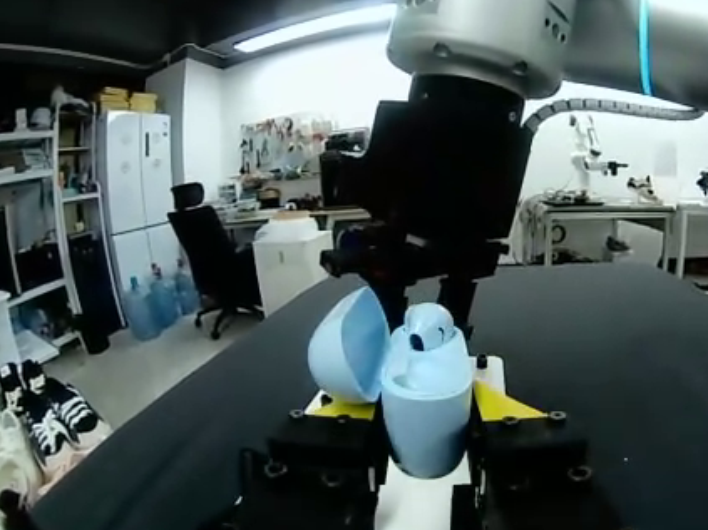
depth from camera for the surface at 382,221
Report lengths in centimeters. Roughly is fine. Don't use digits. Eighteen centimetres
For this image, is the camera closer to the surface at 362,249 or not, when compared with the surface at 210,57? Yes
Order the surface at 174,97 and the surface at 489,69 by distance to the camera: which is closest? The surface at 489,69
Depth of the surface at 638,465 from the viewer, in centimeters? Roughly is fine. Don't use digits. Fifteen centimetres
